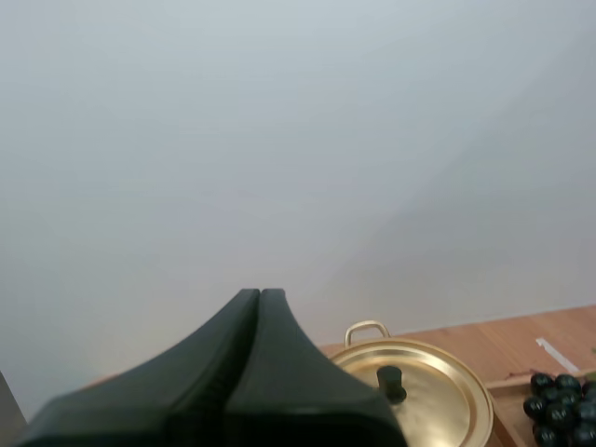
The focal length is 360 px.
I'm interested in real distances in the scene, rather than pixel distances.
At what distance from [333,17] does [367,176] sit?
196 millimetres

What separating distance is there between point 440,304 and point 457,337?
0.051 meters

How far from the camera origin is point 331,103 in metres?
0.453

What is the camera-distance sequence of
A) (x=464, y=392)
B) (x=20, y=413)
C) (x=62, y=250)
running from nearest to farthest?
(x=464, y=392) → (x=62, y=250) → (x=20, y=413)

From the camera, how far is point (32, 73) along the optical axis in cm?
42.7

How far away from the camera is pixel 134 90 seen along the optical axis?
43.8 cm

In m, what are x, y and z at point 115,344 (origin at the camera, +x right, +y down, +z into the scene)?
(-0.286, 0.185, 0.545)

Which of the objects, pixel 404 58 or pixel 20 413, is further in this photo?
pixel 20 413

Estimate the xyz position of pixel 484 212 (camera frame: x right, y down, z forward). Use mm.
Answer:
(251, -13, 502)

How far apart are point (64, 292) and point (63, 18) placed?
0.358 metres

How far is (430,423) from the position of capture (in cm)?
30.4

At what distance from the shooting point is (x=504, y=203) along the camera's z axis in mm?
499

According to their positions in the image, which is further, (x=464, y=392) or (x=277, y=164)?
(x=277, y=164)

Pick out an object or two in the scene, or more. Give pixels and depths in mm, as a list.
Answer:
- pot (414, 400): 326 mm

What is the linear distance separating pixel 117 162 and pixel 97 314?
0.232 metres

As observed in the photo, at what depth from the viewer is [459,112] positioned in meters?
0.462

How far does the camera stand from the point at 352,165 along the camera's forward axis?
478 millimetres

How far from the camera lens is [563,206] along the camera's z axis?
1.651ft
